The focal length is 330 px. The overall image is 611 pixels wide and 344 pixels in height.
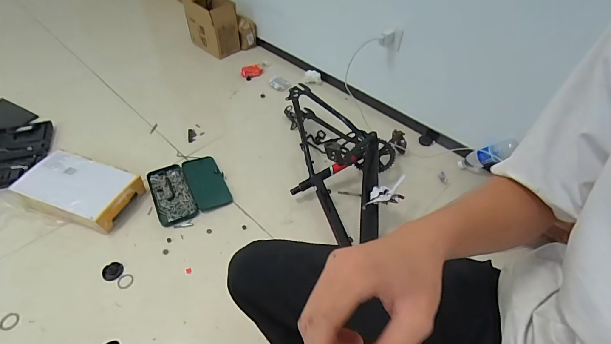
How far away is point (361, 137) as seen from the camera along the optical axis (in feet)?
3.936

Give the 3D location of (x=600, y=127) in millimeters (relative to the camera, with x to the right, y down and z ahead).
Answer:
(234, -36, 266)

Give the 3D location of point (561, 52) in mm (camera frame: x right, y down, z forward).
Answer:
(1111, -517, 1453)

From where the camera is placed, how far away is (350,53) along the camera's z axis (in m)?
1.299

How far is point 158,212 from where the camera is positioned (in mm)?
1105

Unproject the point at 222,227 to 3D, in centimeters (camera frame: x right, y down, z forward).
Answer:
(-27.0, 17.9, 108.7)

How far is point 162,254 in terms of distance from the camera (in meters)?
1.005

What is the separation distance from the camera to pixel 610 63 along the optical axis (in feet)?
0.853

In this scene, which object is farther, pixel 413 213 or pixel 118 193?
pixel 413 213

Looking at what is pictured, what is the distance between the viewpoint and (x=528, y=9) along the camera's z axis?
1.339 m

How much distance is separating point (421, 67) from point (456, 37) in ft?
0.552

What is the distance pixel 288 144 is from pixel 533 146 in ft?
3.620

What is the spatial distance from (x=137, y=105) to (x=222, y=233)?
745 millimetres

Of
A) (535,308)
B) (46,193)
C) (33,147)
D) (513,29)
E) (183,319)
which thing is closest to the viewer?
(535,308)

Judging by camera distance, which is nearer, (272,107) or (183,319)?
(183,319)

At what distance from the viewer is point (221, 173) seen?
4.009 feet

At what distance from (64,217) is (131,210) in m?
0.195

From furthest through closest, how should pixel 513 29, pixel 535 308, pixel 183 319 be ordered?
pixel 513 29, pixel 183 319, pixel 535 308

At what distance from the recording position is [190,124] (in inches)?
53.09

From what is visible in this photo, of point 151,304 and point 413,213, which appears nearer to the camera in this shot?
point 151,304

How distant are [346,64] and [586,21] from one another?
1024 mm

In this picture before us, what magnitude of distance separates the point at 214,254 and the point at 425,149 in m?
0.890

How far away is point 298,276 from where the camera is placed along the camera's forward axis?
450 mm
